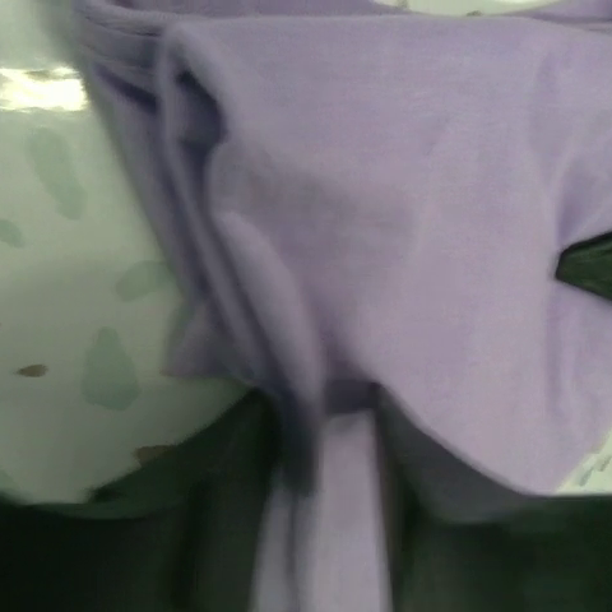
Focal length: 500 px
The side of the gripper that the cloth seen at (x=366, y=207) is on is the right.
